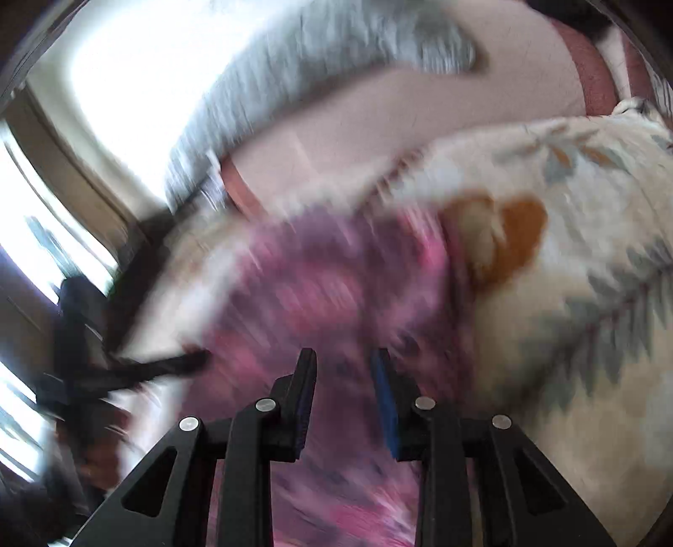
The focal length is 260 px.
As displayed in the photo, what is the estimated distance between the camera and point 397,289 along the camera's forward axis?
152mm

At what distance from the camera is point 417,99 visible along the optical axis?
0.272 meters

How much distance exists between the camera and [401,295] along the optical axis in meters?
0.147

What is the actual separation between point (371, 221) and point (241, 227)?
375mm

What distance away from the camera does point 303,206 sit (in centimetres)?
36.8

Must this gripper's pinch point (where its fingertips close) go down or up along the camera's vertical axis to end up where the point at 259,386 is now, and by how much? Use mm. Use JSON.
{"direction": "down", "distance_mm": 28}

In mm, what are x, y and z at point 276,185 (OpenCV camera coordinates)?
(-121, -191, 448)

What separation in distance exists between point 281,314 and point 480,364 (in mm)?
134

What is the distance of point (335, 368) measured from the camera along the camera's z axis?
0.136 meters

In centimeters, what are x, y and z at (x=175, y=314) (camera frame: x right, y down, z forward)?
(-27.5, 4.6, 36.4)

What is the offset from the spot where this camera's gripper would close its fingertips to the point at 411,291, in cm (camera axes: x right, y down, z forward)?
(4.0, -3.4, 1.7)

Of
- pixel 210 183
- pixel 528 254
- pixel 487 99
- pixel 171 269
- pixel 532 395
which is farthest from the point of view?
pixel 210 183

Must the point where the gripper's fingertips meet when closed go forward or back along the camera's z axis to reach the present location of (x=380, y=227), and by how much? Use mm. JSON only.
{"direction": "forward", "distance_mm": 54}

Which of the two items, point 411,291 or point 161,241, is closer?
point 411,291

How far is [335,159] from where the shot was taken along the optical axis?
0.380m

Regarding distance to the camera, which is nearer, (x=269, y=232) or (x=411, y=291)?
(x=411, y=291)

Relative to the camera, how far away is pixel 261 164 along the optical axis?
423mm

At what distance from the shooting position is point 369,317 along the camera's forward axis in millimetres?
147

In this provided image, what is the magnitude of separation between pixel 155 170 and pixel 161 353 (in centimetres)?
95.5

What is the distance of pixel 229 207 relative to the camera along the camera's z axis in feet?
1.795

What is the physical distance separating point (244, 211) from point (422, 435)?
55.6 cm

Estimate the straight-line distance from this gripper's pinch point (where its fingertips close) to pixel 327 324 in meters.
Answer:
0.032

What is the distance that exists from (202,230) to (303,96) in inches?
15.35

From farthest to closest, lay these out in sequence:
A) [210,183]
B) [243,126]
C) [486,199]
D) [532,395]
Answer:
[210,183] > [243,126] > [486,199] > [532,395]

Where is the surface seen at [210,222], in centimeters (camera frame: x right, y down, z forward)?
(-30.2, -15.1, 53.3)

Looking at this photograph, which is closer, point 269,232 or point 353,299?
point 353,299

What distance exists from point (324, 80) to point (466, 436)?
1.253ft
